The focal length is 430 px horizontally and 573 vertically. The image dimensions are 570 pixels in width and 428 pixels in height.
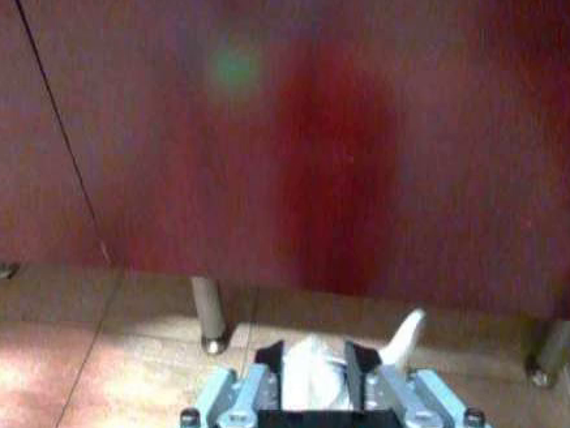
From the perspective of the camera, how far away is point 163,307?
92.0 centimetres

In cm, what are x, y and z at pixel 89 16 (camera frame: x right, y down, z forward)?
(-22.0, -16.6, 48.4)

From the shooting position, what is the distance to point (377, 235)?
0.589 metres

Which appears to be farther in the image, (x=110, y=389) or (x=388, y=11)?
(x=110, y=389)

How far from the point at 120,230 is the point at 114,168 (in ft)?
0.305

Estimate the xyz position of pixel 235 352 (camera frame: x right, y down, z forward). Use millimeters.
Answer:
(-100, 211, 857)

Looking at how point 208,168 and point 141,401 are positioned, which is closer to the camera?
point 208,168

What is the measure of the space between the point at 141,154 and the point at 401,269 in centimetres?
38.3

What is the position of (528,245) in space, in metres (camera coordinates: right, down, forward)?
(0.328, 0.032, 0.562)

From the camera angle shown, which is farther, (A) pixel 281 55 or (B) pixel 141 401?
(B) pixel 141 401

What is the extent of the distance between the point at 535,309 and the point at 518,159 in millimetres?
220

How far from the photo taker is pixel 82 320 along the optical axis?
91.0 cm

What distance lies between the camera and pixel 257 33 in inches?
18.40

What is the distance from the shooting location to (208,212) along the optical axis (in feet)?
2.013

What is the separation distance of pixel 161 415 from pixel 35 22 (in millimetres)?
528

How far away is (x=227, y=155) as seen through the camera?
558 mm

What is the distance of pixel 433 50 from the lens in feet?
1.472

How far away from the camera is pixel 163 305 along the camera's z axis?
0.923 metres

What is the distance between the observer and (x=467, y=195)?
0.535 m

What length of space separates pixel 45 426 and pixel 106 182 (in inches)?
16.02

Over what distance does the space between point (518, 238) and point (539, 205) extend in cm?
4.6
